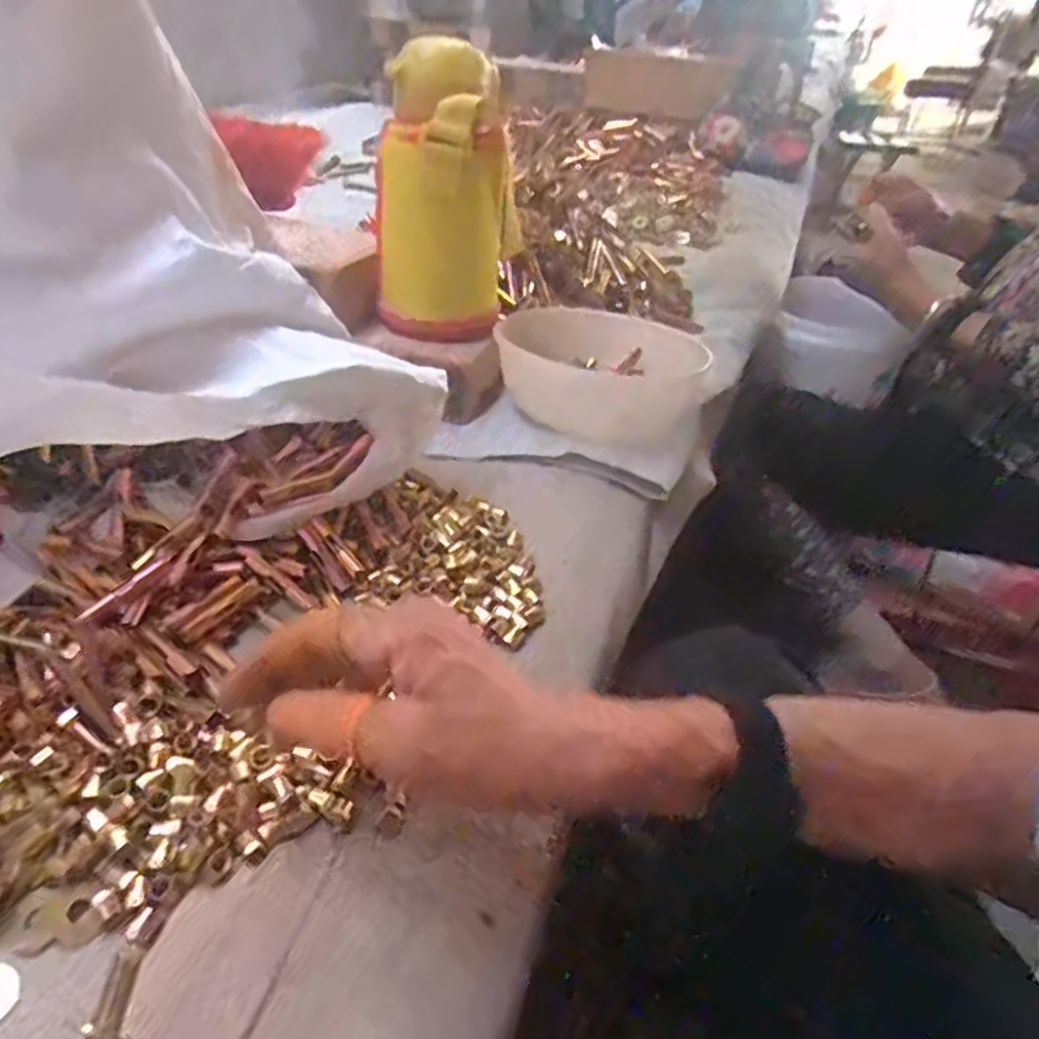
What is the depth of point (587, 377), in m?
0.520
